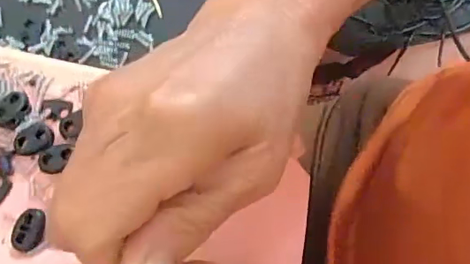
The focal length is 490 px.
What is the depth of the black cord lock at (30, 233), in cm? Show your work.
Edge pixels: (28, 209), (28, 252)
Actual size ≈ 2.2 cm
Apparent size = 252 - 209 = 43 px
Depth = focal length * actual size / apparent size = 490 * 2.2 / 43 = 25.1 cm
